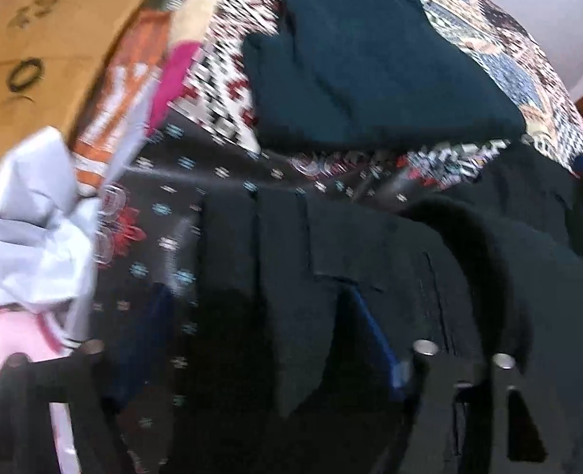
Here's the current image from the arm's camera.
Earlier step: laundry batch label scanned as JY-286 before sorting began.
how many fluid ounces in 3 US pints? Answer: 3 US pints is 48 US fluid ounces.
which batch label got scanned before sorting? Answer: JY-286
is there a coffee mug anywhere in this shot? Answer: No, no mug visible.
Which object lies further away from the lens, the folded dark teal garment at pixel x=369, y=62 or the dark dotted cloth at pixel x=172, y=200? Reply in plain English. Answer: The folded dark teal garment lies farther out.
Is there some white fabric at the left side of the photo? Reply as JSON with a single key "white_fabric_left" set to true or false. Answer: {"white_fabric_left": true}
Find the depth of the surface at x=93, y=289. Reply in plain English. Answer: Close to 13.1 cm.
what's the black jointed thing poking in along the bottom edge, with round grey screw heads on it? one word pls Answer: Gripper
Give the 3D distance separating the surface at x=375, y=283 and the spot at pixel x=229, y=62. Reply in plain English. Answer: Around 16.6 cm, point to point.
